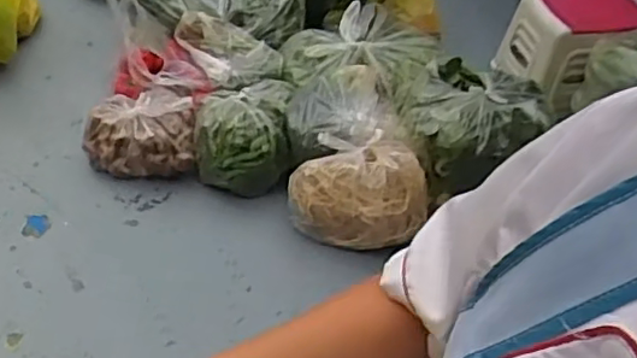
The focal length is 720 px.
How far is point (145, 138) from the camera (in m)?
1.578
